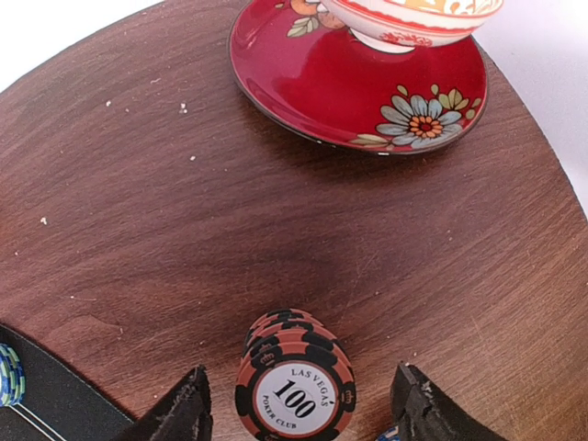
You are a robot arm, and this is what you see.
Question: Taking 40 centimetres as the threshold, is the red flowered saucer seen at x=358, y=83 beyond it from the camera? Format: JSON
Answer: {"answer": false}

Question: closer one? pixel x=64, y=120 / pixel x=219, y=352
Format: JSON
Answer: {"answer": "pixel x=219, y=352"}

Question: So how far away from us is pixel x=377, y=245 in this picture in cm? Format: JSON
Answer: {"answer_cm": 14.5}

Question: Compute the depth of pixel x=537, y=228 in camera coordinates. (in cm) Format: JSON
Answer: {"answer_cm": 14.7}

